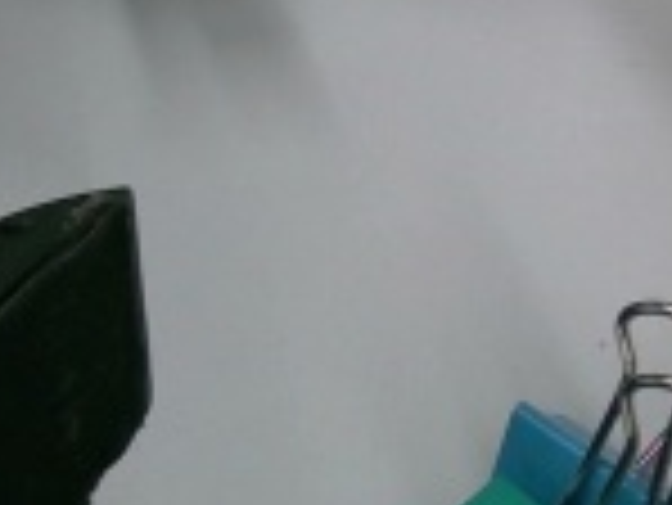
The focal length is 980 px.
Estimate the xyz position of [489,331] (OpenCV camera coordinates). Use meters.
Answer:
(0.030, 0.015, 0.189)

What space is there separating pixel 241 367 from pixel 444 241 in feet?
0.156

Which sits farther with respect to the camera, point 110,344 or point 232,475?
point 232,475

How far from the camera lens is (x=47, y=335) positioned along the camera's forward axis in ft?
0.257

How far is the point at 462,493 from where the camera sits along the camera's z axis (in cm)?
17.3

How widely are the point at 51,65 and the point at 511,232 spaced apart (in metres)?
0.150

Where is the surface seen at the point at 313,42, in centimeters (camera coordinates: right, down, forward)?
(-0.5, -5.5, 25.6)

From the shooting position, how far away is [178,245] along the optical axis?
230 mm

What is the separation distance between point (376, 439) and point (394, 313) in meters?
0.026

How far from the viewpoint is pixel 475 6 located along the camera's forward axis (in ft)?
0.801

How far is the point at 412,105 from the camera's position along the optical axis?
0.232 m

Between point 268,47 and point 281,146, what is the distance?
0.124ft

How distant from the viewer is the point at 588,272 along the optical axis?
18.8cm

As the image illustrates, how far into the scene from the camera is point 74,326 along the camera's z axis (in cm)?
8.2

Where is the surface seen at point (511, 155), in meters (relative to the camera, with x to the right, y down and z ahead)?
(0.039, -0.021, 0.212)

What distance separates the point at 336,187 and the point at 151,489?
73 millimetres

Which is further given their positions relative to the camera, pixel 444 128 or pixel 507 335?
pixel 444 128

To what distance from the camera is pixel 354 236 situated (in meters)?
0.214

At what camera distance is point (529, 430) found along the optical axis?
152mm

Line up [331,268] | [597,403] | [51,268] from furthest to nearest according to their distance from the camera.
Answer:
1. [331,268]
2. [597,403]
3. [51,268]

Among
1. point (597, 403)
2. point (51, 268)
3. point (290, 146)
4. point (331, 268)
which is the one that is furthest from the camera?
point (290, 146)

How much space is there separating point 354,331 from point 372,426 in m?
0.021
